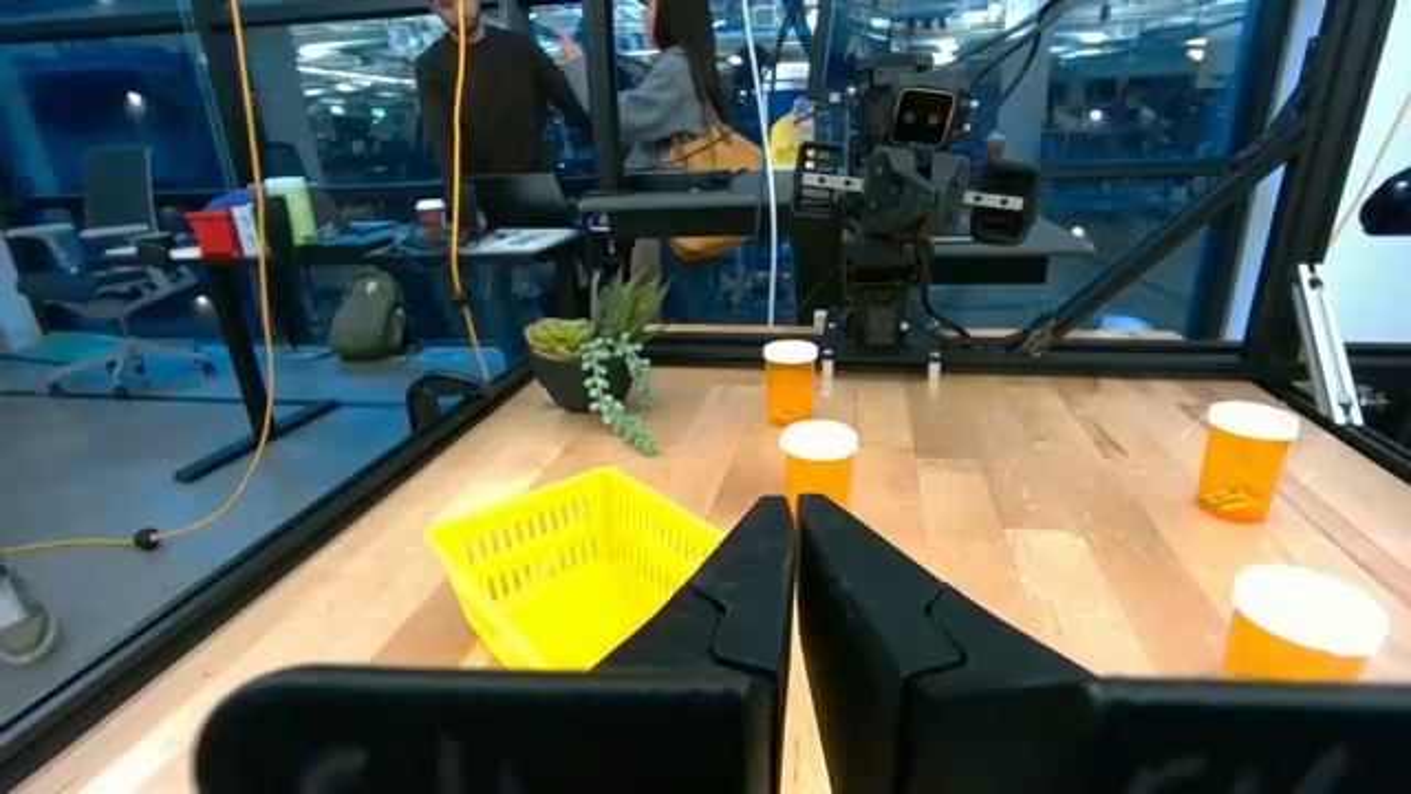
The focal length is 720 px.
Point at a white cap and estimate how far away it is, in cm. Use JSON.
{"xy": [821, 440], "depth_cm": 43.3}
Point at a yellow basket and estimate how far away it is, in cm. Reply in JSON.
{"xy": [569, 561], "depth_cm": 40.8}
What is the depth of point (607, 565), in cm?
42.0
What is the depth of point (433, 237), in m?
2.276
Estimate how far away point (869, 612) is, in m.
0.069
